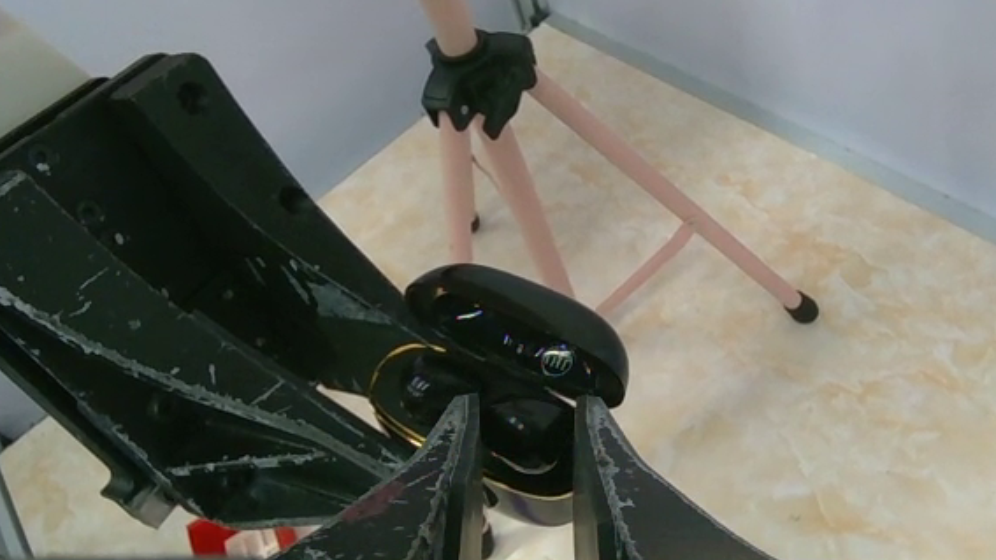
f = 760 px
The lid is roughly 1.7 cm across.
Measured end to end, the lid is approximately 5.0 cm.
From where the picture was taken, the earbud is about 15.1 cm away.
